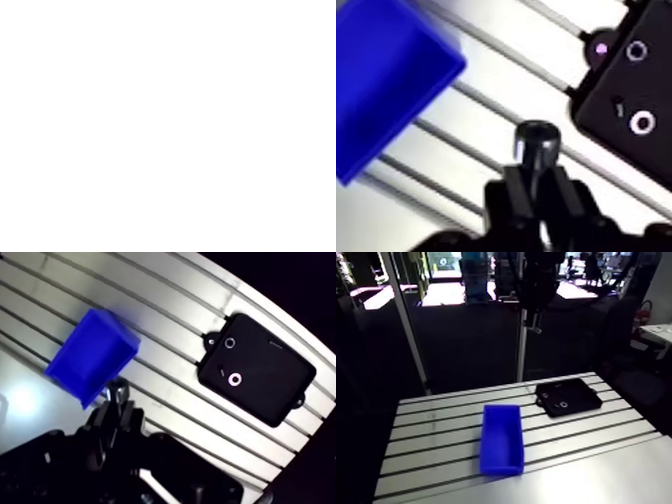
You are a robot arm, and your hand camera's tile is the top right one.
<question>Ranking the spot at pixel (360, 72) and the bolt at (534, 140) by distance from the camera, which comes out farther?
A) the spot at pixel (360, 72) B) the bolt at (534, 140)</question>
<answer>A)</answer>
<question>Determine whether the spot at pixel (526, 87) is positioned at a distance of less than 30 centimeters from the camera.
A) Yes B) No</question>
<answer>B)</answer>
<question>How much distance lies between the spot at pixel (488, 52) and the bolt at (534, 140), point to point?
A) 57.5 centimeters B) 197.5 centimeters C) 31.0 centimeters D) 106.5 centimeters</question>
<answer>C)</answer>
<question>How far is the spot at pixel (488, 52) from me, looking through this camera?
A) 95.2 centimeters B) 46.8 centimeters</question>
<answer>B)</answer>
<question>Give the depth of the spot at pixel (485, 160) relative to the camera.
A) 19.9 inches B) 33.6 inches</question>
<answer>A)</answer>
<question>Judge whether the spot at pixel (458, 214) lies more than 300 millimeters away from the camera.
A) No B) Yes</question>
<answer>B)</answer>
